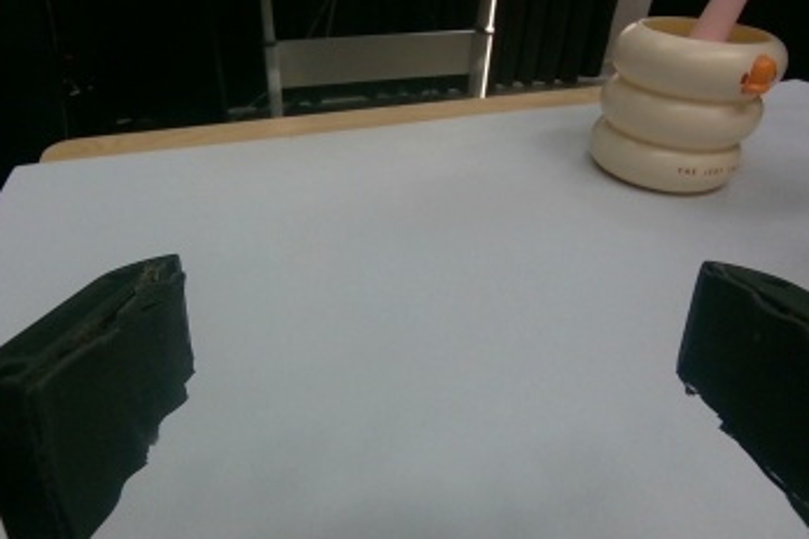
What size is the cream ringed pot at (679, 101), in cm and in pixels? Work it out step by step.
Real span ≈ 9.2 cm
Opposite edges: (661, 189), (704, 44)
Span in the image = sqrt((704 - 661)^2 + (189 - 44)^2) = 151 px
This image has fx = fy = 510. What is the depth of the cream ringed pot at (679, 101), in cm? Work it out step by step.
Depth = focal length * real span / span in the image = 510 * 9.2 / 151 = 31.1 cm
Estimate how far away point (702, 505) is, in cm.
17.1
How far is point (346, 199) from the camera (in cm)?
33.3
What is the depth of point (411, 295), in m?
0.257
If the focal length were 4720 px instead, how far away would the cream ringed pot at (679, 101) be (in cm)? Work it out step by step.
Depth = focal length * real span / span in the image = 4720 * 9.2 / 151 = 287.6 cm
